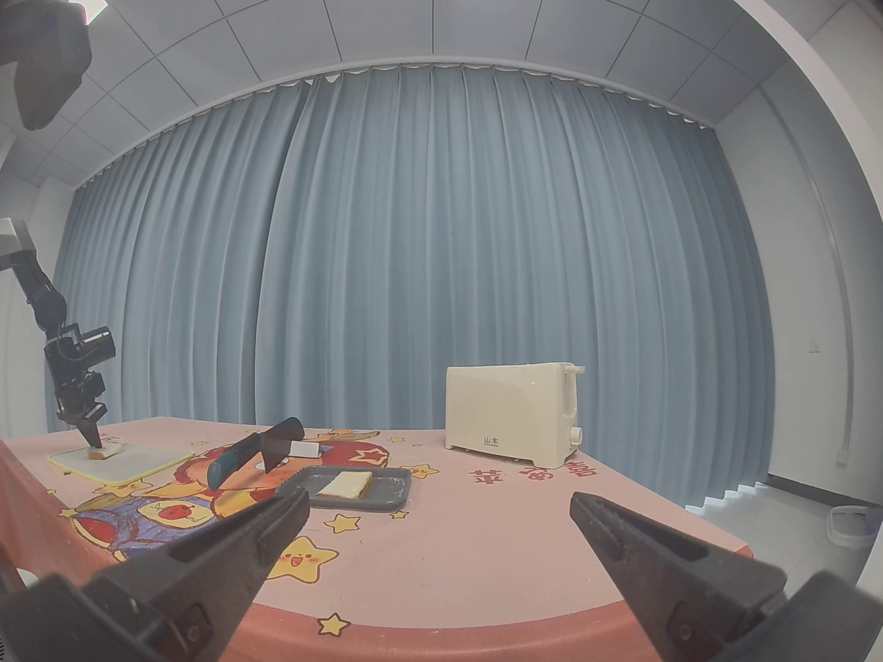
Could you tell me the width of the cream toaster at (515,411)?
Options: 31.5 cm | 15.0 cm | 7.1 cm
15.0 cm
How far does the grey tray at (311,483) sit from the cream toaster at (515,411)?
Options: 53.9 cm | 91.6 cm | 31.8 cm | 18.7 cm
31.8 cm
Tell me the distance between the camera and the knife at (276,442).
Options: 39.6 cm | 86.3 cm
39.6 cm
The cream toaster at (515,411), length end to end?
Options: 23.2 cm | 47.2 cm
23.2 cm
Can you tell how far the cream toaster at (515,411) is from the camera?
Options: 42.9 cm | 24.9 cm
42.9 cm
